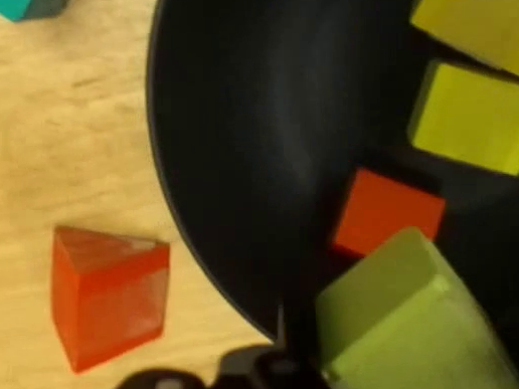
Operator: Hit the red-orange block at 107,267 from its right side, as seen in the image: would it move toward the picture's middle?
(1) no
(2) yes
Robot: 1
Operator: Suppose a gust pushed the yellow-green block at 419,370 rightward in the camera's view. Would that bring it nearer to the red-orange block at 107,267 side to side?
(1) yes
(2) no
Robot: 2
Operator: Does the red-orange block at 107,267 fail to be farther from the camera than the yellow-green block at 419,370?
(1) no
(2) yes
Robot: 1
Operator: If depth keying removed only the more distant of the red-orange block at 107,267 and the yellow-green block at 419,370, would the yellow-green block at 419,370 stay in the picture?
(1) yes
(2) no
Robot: 1
